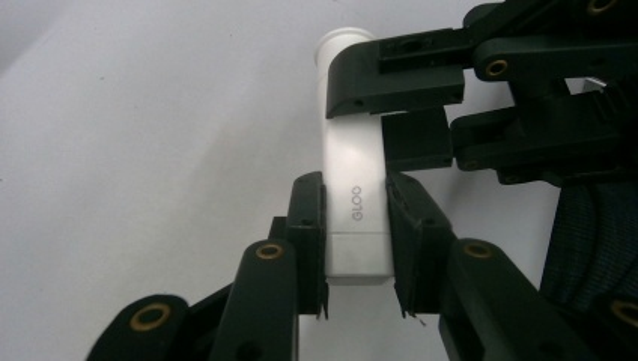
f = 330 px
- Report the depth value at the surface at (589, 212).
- 199 millimeters
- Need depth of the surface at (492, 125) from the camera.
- 125 millimeters
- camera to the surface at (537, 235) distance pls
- 192 millimeters
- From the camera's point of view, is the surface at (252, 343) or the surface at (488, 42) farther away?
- The surface at (488, 42)
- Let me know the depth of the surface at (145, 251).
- 172 millimeters
